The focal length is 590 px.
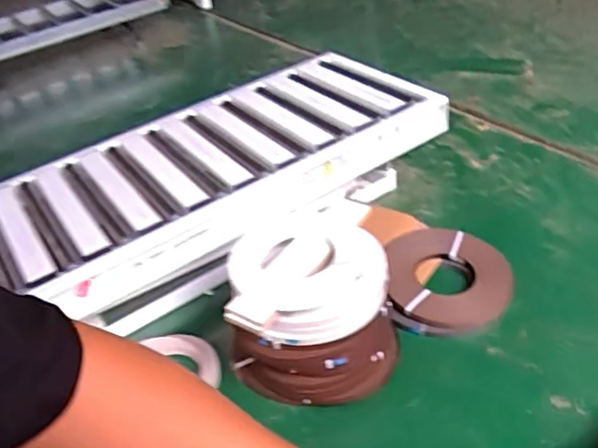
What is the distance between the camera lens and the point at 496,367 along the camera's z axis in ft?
5.25

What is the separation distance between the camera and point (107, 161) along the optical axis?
6.910 feet

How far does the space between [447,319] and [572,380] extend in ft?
1.19

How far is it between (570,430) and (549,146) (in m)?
1.36

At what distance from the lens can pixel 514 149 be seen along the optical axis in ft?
8.08

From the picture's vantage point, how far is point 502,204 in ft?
7.07

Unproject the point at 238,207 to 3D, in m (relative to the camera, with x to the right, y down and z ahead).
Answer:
(-0.196, -0.054, 1.928)

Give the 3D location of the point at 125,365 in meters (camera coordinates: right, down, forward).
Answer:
(-0.107, 0.087, 0.363)

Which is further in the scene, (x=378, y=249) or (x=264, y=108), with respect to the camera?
(x=264, y=108)

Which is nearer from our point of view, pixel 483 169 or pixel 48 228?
pixel 48 228

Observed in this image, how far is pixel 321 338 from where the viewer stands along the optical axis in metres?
1.47

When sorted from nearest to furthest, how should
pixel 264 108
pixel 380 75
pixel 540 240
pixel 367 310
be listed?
1. pixel 367 310
2. pixel 540 240
3. pixel 264 108
4. pixel 380 75

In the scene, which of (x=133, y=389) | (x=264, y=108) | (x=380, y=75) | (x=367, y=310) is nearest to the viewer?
(x=133, y=389)

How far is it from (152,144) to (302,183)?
22.39 inches

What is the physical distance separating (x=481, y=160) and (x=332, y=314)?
52.37 inches

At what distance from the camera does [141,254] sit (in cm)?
180.0

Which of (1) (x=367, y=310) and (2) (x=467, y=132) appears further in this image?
(2) (x=467, y=132)

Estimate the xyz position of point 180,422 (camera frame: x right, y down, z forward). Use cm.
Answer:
(-7.3, 12.2, 36.2)

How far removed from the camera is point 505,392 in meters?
1.54

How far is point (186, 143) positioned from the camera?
2.09m

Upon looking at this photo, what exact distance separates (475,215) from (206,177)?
973mm

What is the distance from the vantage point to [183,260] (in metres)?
1.89

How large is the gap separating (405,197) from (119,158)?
3.570ft
